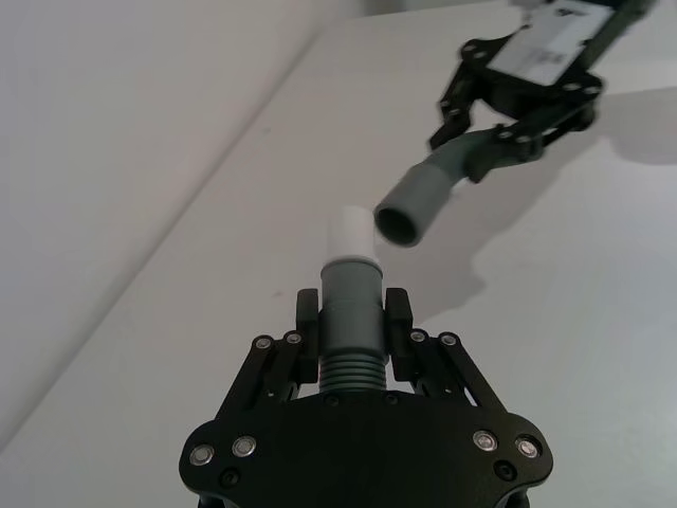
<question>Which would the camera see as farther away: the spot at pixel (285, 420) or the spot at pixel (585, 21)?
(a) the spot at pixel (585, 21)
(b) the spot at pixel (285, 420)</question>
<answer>a</answer>
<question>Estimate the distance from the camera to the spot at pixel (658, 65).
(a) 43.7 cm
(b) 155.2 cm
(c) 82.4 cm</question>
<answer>a</answer>
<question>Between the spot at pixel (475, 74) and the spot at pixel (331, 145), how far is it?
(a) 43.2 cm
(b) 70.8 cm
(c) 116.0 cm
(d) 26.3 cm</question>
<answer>d</answer>
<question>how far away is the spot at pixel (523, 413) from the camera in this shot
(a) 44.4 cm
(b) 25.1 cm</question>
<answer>b</answer>
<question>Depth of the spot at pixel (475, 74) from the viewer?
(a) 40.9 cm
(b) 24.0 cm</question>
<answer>b</answer>
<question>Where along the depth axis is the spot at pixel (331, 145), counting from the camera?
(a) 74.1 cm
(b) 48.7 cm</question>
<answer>b</answer>
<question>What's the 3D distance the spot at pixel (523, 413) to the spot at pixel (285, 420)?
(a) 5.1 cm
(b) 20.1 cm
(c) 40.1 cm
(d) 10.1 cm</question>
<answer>b</answer>
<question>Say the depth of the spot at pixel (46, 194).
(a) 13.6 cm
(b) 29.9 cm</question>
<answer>b</answer>
